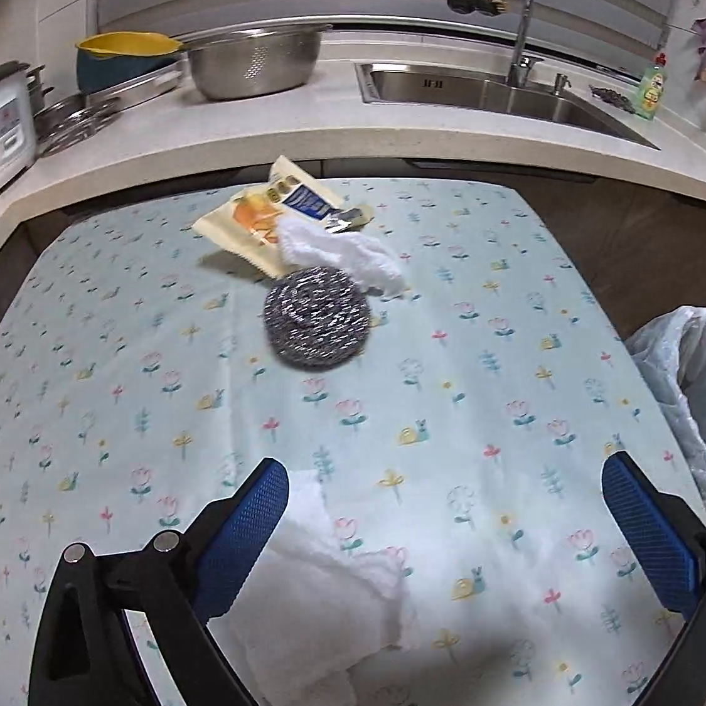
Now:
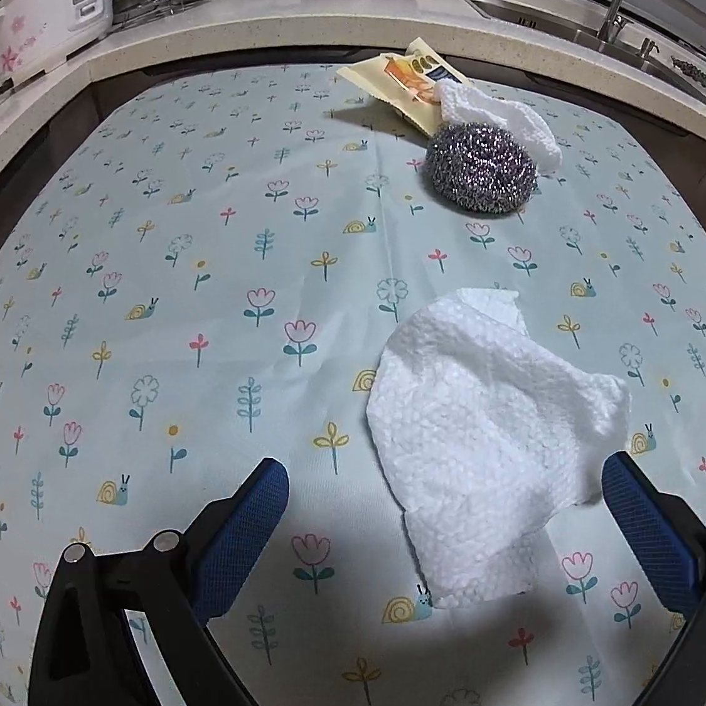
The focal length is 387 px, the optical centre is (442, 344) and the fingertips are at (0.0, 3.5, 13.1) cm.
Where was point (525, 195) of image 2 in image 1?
[360, 337]
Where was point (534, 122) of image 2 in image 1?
[371, 248]
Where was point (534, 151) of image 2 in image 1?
[375, 279]
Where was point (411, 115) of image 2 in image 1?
[258, 262]
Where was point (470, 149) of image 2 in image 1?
[295, 307]
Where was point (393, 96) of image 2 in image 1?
[244, 243]
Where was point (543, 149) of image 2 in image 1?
[384, 274]
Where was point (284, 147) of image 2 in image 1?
[160, 310]
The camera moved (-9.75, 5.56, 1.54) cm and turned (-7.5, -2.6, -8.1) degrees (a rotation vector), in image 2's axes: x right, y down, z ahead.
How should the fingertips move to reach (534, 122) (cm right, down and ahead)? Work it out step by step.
Same point in image 1: (371, 248)
Lens distortion: too large to triangulate
Depth: about 25.3 cm
Right of the camera: about 7.1 cm
Down from the camera: about -16.8 cm
Offset = (right, down, depth) - fingertips = (7.1, -16.8, 25.3) - (0.0, 3.5, 13.1) = (7.1, -20.3, 12.2) cm
Between the fingers? no
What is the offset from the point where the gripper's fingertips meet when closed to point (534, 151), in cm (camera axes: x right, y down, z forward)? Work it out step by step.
Same point in image 1: (375, 279)
Lens distortion: too large to triangulate
Depth: about 26.3 cm
Right of the camera: about 7.1 cm
Down from the camera: about -14.7 cm
Offset = (right, down, depth) - fingertips = (7.1, -14.7, 26.3) - (0.0, 3.5, 13.1) = (7.1, -18.2, 13.2) cm
Between the fingers? no
